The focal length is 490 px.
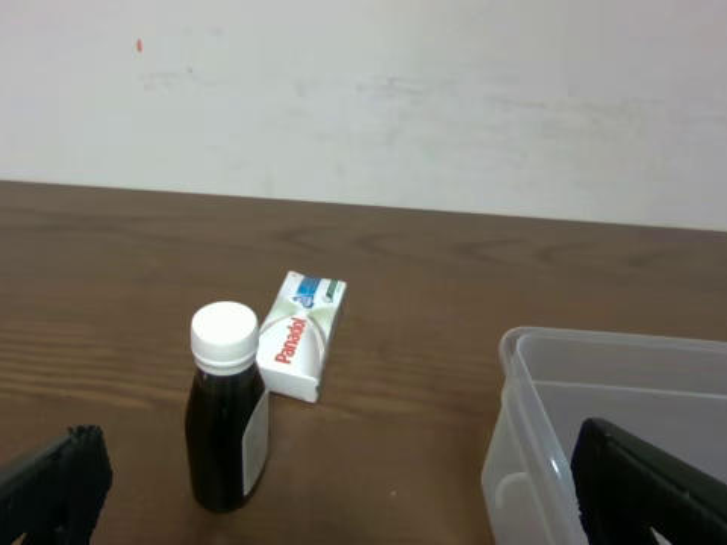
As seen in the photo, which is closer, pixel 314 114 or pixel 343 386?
pixel 343 386

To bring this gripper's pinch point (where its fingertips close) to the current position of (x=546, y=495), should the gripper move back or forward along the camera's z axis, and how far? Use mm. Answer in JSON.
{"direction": "forward", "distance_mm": 84}

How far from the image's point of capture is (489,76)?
0.545 metres

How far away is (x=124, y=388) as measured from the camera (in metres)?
0.320

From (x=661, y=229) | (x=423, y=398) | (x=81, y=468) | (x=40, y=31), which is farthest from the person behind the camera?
(x=661, y=229)

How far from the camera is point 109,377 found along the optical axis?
1.072 feet

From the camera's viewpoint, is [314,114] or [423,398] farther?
[314,114]

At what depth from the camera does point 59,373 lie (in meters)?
0.324

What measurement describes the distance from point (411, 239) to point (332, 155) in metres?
0.139

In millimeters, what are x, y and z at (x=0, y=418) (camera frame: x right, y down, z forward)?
(-224, 90, 286)

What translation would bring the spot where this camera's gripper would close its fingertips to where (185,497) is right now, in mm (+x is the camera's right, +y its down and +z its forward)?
(-89, 89, 165)

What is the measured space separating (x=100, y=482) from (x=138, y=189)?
22.63 inches

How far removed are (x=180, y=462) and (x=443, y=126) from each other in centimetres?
45.0

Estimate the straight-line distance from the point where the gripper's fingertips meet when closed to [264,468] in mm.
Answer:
211

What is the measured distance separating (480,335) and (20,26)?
0.562 meters

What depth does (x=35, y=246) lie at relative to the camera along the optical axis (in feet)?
1.507

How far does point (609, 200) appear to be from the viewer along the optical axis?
63.3cm

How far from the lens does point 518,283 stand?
19.77 inches

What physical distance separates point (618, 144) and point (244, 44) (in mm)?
441

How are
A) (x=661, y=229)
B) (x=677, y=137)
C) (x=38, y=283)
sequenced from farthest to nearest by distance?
1. (x=661, y=229)
2. (x=677, y=137)
3. (x=38, y=283)

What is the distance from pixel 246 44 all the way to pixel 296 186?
6.64 inches

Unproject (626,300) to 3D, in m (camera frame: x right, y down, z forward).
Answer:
(0.256, 0.027, 0.497)

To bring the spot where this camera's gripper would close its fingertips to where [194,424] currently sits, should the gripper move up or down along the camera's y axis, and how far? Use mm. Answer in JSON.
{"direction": "down", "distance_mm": 37}

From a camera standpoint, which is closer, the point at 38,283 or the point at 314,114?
the point at 38,283

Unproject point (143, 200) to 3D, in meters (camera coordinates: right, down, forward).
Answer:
(-0.265, -0.086, 0.573)

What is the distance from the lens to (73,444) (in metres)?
0.081

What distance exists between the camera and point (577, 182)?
0.617 metres
